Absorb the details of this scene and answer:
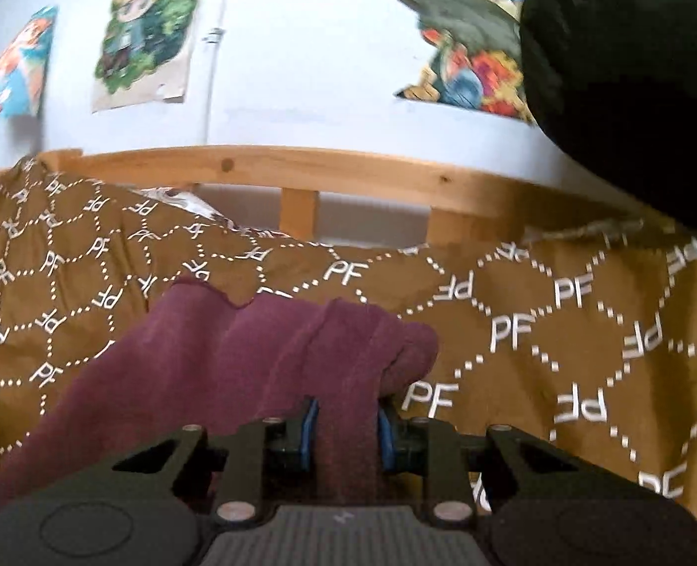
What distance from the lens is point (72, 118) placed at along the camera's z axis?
57.3 cm

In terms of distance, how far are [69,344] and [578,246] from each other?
0.455 m

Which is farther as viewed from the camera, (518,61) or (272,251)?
(518,61)

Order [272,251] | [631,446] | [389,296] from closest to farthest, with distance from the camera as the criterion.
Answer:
[631,446]
[389,296]
[272,251]

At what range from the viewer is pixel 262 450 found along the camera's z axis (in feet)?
0.242

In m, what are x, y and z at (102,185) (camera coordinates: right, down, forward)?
(-0.333, -0.141, 0.408)

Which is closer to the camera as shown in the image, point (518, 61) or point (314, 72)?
point (518, 61)

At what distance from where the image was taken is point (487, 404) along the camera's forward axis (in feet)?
0.644

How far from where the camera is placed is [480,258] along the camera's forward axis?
29.9 cm

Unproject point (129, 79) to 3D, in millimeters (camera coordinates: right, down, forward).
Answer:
(-406, -396, 526)

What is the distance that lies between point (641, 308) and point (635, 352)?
3.7 centimetres

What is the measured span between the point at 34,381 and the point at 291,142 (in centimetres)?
44.9

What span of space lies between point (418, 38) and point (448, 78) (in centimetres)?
7.5

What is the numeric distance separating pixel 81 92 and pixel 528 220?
86.4cm

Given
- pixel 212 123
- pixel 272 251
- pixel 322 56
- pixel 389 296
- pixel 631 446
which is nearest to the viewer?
pixel 631 446

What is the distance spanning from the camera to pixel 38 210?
0.339m

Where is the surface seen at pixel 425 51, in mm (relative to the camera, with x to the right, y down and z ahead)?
(107, -328, 436)

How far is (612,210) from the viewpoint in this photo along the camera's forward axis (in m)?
0.373

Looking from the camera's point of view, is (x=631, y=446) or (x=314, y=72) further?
(x=314, y=72)

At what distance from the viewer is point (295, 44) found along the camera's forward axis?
468mm

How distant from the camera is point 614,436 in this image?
13.8 cm

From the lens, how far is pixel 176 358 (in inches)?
7.42

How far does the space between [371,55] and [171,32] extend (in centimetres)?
37.0
